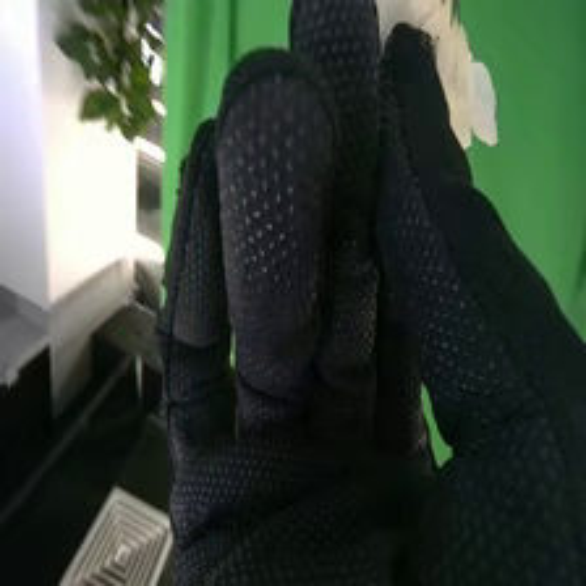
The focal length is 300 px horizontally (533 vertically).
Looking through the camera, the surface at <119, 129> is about 2.63 meters away.
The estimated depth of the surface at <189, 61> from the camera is 1.12 meters.
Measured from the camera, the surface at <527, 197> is 1.01 meters away.
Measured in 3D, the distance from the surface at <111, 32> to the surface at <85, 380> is 1.86 meters.
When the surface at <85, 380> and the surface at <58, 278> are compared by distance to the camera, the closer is the surface at <58, 278>.
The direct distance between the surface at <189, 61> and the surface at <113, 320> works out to 2.62 meters.
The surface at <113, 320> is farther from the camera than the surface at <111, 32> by 0.75 meters.
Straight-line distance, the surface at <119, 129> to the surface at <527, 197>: 2.95 meters.
